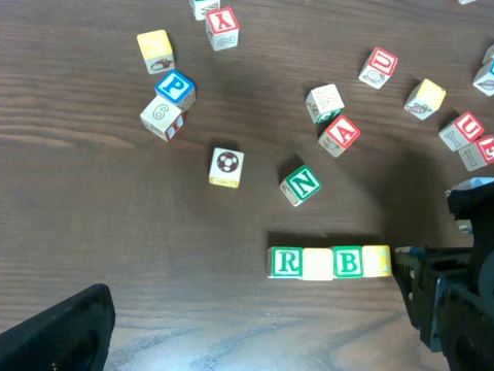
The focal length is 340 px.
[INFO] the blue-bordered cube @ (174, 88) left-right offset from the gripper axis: 3.9 inches to the left
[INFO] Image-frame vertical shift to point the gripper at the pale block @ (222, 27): up
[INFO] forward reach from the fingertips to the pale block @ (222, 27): 13.2 inches
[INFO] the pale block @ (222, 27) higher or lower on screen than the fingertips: higher
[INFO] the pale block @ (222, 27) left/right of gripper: left
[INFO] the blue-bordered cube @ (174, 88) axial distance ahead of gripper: 10.9 inches
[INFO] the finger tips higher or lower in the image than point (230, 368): higher
